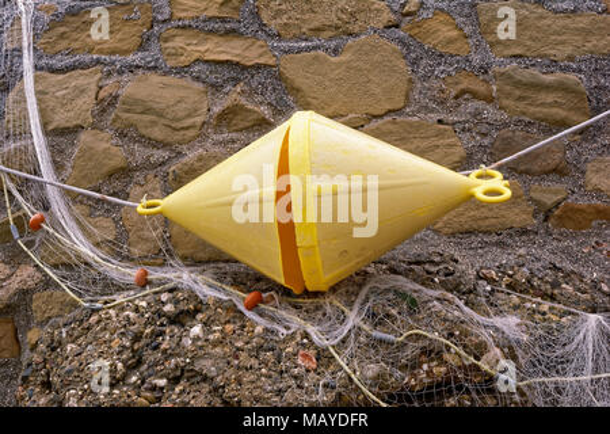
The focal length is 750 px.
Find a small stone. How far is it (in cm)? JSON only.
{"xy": [349, 79], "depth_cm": 180.1}
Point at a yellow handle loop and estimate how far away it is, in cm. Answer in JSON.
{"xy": [491, 186], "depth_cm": 144.1}
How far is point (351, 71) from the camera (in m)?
1.802
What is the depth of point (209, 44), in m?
1.826
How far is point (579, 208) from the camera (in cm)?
177.0
